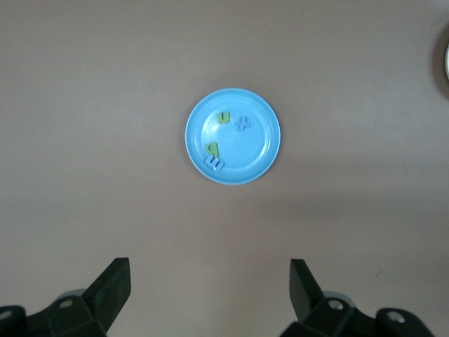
The lateral correction needed for the blue plate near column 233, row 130 is to the right.
Along the tool axis, the blue plate sits beyond the tool tip by 43 centimetres.
